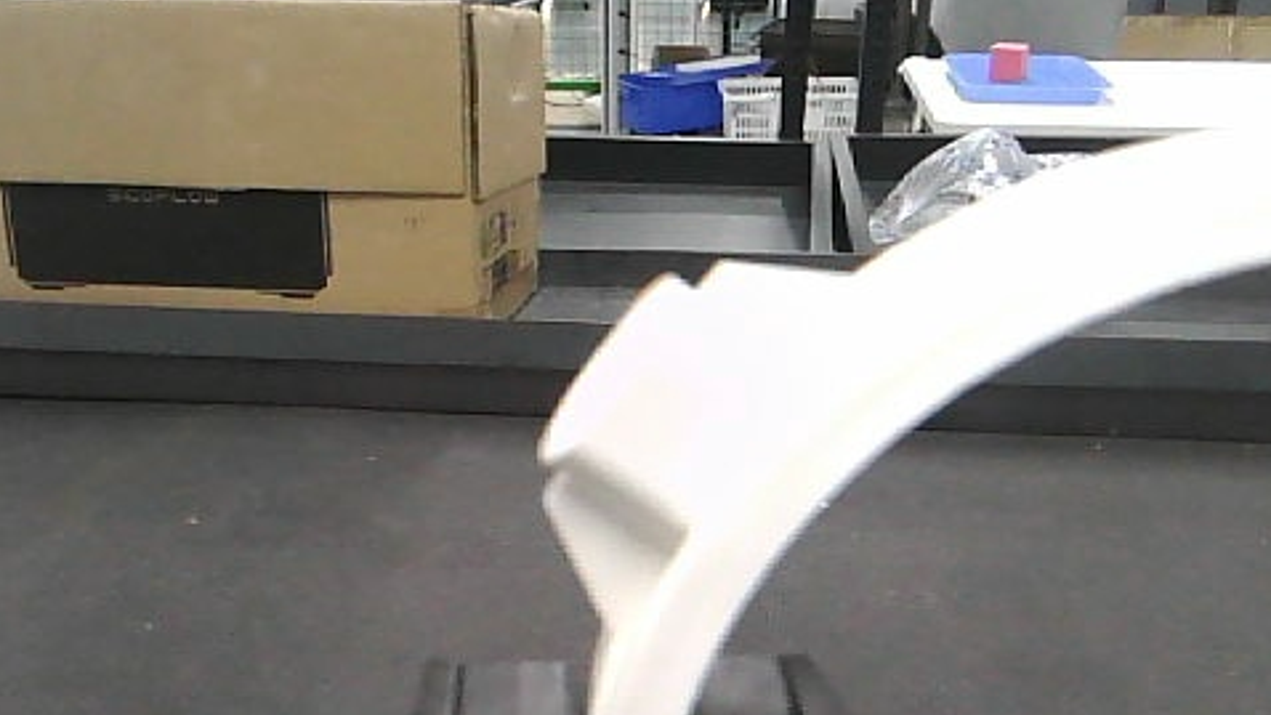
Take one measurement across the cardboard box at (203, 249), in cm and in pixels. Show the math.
True span ≈ 8.6 cm
Endpoints: (203, 190), (203, 306)
Apparent span = 306 - 190 = 116 px
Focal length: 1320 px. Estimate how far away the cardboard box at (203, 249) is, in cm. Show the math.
Distance = focal length × true span / apparent span = 1320 × 8.6 / 116 = 97.9 cm
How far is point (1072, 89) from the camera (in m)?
2.015
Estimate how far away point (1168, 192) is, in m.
0.085
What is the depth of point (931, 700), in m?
0.660
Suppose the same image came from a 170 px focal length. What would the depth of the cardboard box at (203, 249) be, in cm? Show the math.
Distance = focal length × true span / apparent span = 170 × 8.6 / 116 = 12.6 cm
